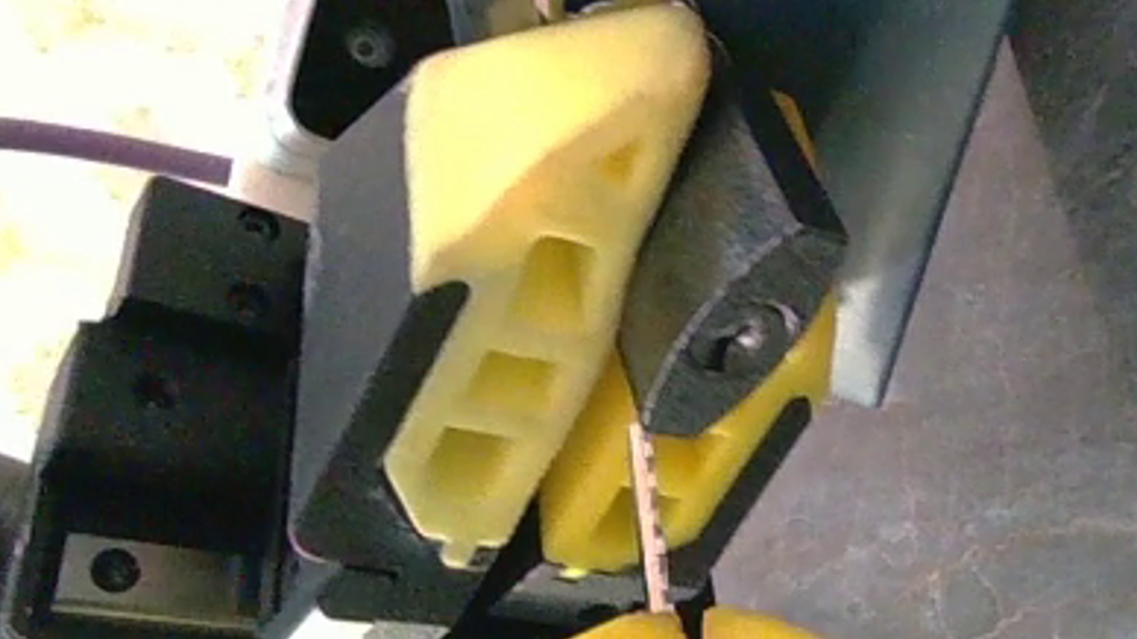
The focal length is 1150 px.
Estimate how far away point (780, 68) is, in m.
0.141
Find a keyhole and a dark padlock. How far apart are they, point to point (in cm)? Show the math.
Keyhole: pixel (751, 335), depth ≈ 11.8 cm
Dark padlock: pixel (736, 276), depth ≈ 11.1 cm
Offset in the image plane ≈ 0.6 cm
Depth offset = 11.8 − 11.1 = 0.7 cm
Straight-line distance = √(offset in the image plane² + depth offset²) = √(0.6² + 0.7²) = 0.9 cm
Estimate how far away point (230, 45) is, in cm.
68.9
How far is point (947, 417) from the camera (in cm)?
25.4
